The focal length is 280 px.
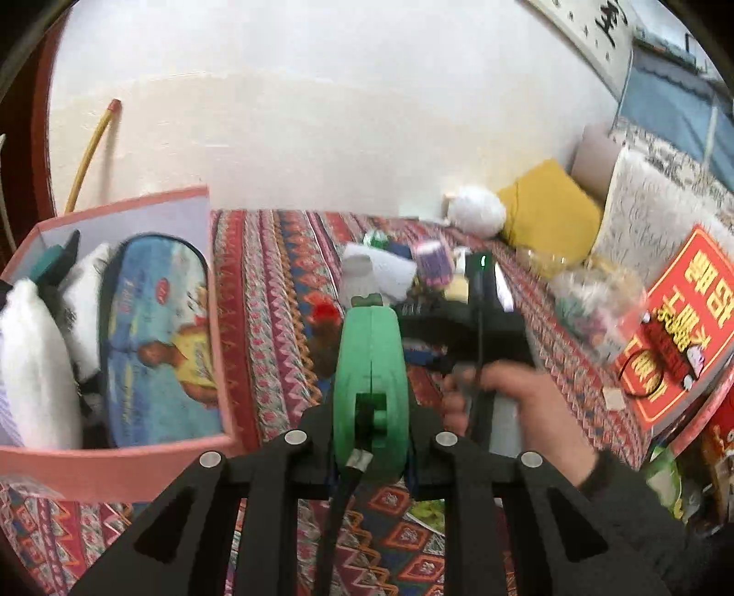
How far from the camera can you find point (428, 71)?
50.2 cm

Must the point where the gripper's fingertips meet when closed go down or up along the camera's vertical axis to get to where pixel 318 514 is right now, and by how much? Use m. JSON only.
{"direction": "down", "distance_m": 0.144}

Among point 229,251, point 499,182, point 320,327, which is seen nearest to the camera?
point 320,327

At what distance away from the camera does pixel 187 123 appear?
0.420m

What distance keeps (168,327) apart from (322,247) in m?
0.356

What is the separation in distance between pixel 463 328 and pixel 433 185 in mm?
662

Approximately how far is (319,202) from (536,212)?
0.665m

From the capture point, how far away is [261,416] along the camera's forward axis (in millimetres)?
257

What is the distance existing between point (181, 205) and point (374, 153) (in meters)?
0.497

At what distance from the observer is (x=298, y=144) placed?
1.831ft

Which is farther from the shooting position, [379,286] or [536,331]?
[536,331]

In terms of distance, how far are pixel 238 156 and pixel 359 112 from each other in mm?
296

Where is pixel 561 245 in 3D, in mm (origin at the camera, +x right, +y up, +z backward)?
(598, 199, -702)

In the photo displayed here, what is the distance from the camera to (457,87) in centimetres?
54.7

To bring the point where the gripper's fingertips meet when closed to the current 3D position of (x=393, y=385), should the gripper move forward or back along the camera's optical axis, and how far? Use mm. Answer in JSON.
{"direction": "back", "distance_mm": 53}

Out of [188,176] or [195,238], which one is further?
[188,176]

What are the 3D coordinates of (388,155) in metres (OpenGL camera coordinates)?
(0.056, 0.397, -0.648)

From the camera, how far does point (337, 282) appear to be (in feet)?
1.459

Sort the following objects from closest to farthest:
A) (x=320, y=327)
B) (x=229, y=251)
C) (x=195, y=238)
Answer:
1. (x=195, y=238)
2. (x=320, y=327)
3. (x=229, y=251)

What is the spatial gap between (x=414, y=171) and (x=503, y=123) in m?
0.351

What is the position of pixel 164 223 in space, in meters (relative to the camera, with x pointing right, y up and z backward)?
(-0.261, 0.111, -0.284)

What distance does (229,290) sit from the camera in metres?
0.369

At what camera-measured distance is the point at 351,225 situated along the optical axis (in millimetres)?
608

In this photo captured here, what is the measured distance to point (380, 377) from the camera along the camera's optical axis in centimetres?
7.9

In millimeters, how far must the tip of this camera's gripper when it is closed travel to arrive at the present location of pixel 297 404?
177

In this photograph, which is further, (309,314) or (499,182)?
(499,182)

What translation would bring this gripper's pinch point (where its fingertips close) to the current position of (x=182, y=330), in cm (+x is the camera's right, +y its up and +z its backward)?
(-14.7, 1.8, -6.2)
